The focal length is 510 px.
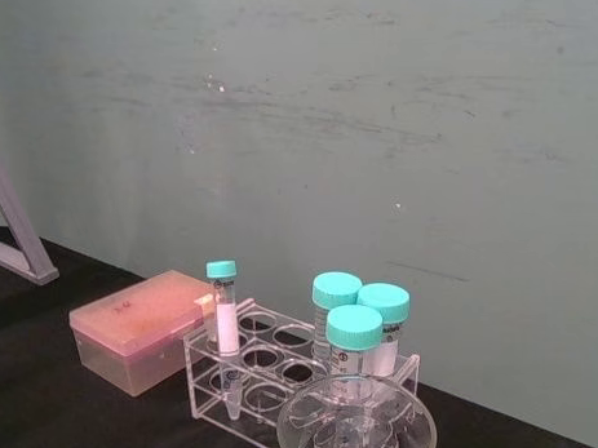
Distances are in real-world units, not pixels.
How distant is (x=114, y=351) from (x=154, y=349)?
32 mm

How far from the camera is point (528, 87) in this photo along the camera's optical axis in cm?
58.0

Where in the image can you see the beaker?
[357, 435]

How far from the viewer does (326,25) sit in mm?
707

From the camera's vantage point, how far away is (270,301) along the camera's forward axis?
0.934m

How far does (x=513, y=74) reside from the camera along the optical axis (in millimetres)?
586

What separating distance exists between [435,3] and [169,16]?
1.521 ft

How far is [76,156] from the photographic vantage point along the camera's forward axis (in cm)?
117.1

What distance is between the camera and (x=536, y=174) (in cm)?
60.0

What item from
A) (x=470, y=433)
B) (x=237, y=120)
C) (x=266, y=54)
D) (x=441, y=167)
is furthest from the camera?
(x=237, y=120)

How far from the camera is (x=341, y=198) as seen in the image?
2.543ft

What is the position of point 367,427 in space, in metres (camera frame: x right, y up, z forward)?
(0.020, -0.060, 0.144)

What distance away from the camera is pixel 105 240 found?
47.69 inches

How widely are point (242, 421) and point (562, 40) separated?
19.93 inches

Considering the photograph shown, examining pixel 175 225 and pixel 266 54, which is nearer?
pixel 266 54

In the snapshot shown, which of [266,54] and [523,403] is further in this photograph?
[266,54]

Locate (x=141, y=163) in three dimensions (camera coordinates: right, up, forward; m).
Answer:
(-0.314, 0.120, 1.039)

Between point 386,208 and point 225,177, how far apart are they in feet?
1.038
